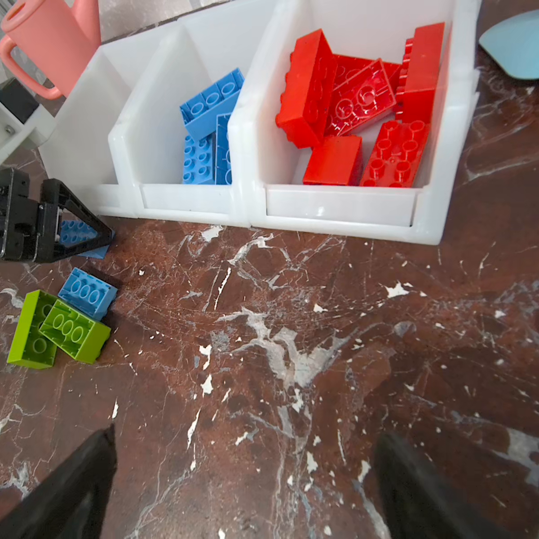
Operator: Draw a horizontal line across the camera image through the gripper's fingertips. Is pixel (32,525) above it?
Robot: no
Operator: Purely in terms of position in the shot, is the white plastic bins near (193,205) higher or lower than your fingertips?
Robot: higher
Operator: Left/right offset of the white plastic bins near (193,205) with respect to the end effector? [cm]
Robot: 3.5 to the left
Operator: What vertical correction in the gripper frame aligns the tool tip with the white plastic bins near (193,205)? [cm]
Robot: 2.1 up
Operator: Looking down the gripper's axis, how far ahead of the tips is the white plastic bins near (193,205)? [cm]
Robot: 18.0
